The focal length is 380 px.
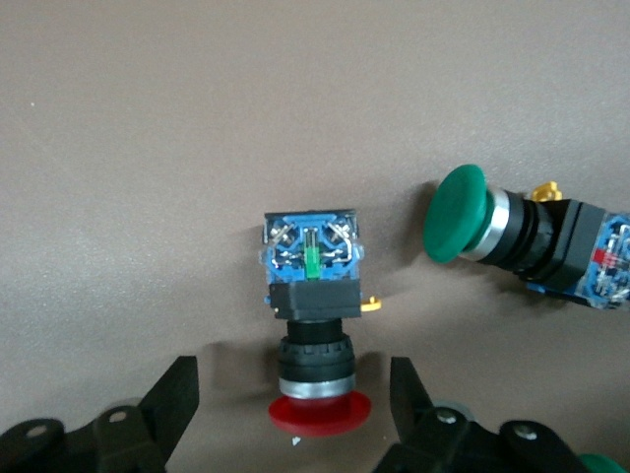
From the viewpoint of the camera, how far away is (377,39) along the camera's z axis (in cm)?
16.2

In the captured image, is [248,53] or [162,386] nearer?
[162,386]

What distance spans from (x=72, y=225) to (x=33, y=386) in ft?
0.23

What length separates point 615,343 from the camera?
0.545 ft

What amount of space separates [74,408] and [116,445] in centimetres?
9.1

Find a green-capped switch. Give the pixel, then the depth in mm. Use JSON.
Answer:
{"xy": [512, 232], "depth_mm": 133}

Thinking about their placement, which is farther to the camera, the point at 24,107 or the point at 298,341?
the point at 24,107

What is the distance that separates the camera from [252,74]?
161 millimetres

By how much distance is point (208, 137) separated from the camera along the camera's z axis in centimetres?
16.1

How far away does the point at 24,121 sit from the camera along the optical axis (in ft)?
0.52

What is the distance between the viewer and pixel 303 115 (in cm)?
16.2

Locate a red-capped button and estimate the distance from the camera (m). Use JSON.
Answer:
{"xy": [313, 336], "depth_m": 0.137}

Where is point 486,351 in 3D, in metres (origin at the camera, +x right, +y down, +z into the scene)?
(0.073, 0.048, 0.165)

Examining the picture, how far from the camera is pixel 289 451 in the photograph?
163mm

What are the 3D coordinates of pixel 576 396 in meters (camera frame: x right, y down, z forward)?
(0.113, 0.068, 0.166)

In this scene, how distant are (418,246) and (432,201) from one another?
0.02 m

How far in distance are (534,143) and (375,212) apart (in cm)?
7.6

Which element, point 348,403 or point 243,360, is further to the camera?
point 243,360

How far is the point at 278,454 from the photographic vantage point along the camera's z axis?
6.43 inches
